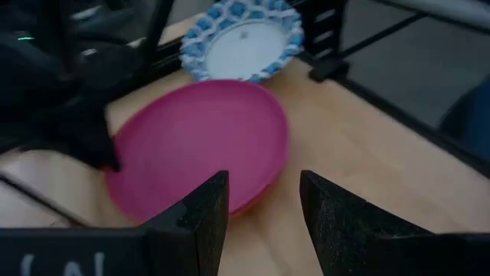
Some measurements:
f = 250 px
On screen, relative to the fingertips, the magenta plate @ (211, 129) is higher.
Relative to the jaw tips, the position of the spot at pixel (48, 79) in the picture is higher.
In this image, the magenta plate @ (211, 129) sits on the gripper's left.
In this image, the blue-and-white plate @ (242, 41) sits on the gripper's left.
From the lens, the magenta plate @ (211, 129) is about 301 mm away.
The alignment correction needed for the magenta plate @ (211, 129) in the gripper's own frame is 53 mm left and 34 mm down.
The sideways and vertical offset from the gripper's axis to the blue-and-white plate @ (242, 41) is 19 mm left and 69 mm up.
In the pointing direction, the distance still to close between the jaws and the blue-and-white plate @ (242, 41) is 354 mm.
